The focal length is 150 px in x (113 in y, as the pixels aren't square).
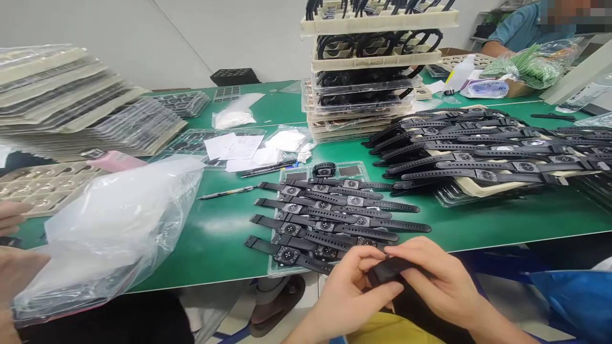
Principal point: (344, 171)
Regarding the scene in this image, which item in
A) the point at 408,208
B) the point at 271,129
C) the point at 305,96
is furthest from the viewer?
the point at 271,129

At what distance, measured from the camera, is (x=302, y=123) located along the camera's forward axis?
59.6 cm

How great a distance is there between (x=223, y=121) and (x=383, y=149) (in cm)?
61.7

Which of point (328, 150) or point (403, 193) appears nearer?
point (403, 193)

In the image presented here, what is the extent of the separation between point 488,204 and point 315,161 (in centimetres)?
48.3

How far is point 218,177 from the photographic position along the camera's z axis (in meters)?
0.462

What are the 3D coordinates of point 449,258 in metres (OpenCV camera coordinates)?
(0.132, 0.145, 0.191)

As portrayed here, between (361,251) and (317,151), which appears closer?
(361,251)

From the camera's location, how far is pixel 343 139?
1.646 feet

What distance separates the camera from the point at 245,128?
563mm

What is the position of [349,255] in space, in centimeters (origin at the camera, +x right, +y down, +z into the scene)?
(0.6, 14.9, 20.6)

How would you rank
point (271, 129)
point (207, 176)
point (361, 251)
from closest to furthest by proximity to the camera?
point (361, 251) < point (207, 176) < point (271, 129)

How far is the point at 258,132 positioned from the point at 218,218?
0.381 meters

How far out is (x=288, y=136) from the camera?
51.4 cm

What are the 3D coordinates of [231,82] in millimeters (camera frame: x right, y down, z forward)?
(-1174, -1214, 1559)

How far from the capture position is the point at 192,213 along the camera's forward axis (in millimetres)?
378

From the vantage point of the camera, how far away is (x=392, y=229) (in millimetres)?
307

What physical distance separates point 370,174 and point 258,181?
303 millimetres

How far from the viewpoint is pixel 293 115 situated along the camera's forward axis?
2.117 feet

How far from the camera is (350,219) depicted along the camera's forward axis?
31.0 cm

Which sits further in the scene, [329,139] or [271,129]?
[271,129]

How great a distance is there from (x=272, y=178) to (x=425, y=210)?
0.396m

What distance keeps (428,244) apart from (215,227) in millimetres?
426
